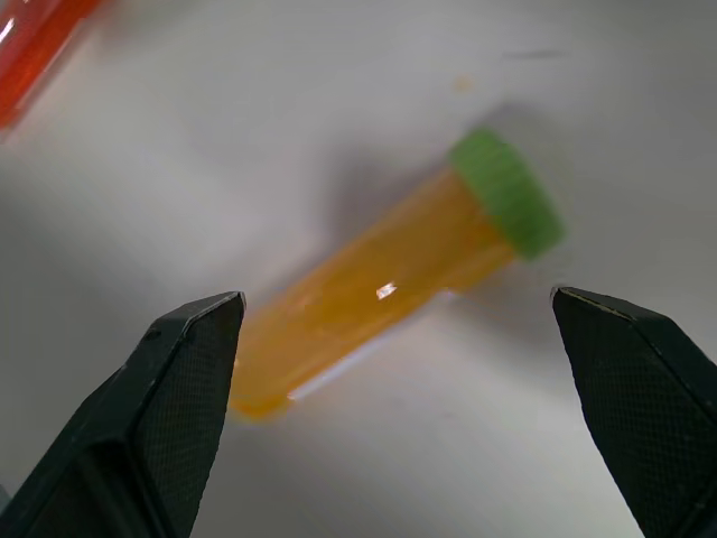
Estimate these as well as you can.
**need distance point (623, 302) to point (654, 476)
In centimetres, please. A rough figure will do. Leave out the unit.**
3

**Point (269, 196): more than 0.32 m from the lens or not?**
no

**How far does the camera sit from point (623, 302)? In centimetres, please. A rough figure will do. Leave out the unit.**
8

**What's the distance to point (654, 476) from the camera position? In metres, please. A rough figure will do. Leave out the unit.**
0.07

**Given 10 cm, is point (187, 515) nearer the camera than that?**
yes

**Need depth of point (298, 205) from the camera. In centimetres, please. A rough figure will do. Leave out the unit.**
15

